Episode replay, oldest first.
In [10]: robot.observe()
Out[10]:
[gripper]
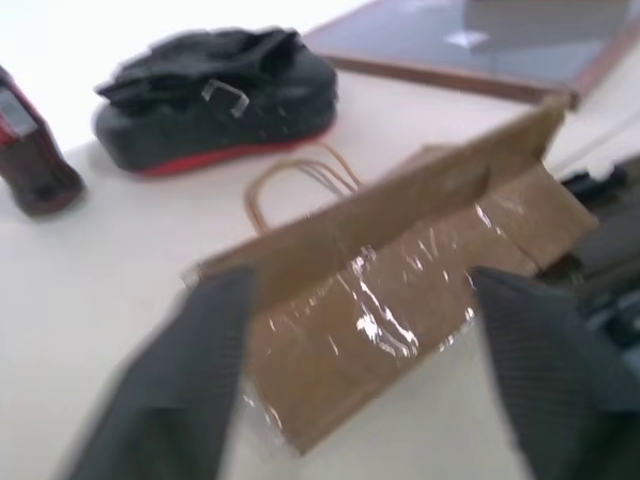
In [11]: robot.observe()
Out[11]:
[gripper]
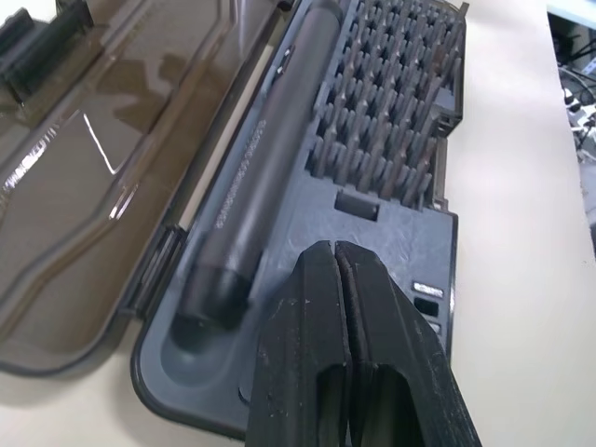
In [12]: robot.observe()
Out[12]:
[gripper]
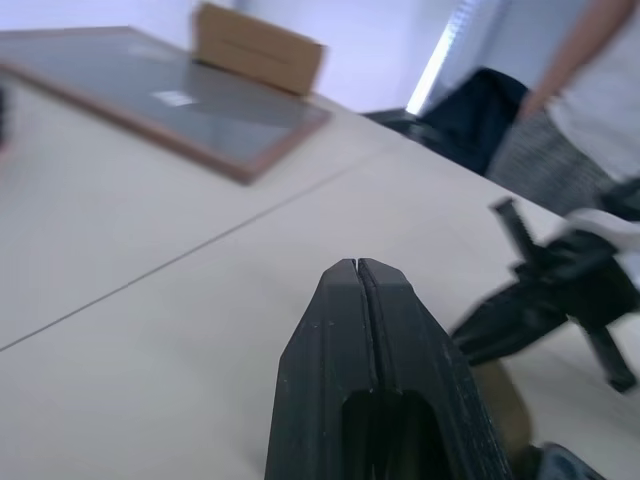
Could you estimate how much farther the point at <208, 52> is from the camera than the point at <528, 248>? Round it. about 0.38 metres
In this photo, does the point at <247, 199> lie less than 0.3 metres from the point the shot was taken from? no
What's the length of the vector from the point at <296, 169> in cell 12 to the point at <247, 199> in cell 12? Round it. about 0.10 metres
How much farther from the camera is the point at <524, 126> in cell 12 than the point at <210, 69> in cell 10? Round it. 0.53 metres
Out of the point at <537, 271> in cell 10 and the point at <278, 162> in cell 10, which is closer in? the point at <537, 271> in cell 10
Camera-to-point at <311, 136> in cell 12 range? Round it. about 0.57 metres
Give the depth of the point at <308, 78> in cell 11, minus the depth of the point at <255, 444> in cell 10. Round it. -0.05 metres
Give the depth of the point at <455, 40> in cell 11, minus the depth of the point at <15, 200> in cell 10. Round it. -0.19 metres
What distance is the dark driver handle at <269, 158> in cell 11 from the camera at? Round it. about 0.11 metres
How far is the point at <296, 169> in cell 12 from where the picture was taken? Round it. about 0.47 metres
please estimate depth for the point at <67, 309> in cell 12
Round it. about 0.23 metres
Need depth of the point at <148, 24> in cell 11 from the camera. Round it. about 0.14 metres
